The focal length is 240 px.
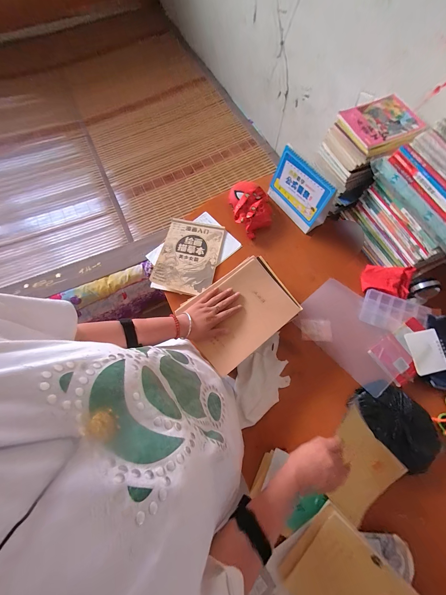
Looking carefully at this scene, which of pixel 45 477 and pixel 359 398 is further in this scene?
pixel 359 398

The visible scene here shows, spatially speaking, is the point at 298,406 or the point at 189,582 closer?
the point at 189,582

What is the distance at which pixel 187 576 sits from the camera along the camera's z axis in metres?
0.19

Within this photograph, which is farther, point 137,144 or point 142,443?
point 137,144

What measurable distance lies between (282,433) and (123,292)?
82.3 centimetres

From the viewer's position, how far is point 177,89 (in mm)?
1402

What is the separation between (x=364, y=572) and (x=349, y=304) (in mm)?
580

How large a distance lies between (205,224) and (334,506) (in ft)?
2.63

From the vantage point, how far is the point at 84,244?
112.9 cm

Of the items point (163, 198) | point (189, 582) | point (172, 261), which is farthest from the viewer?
point (163, 198)

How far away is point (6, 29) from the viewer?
4.685 ft

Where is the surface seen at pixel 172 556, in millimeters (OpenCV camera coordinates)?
(-38, 197, 181)

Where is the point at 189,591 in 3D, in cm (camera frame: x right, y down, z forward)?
(-2.5, 23.0, 18.5)

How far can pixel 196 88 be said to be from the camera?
4.525 feet

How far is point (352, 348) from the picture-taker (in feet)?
2.35

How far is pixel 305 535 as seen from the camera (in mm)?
489

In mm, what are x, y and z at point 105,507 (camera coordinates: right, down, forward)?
(-82, 148, 168)

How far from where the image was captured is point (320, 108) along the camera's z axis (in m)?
1.00

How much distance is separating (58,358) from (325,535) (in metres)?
0.62

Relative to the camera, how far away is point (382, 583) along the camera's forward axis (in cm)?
44.7

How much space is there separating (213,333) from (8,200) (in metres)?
1.28

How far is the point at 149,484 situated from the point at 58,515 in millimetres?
65

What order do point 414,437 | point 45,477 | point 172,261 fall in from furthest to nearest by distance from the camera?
point 172,261 → point 414,437 → point 45,477
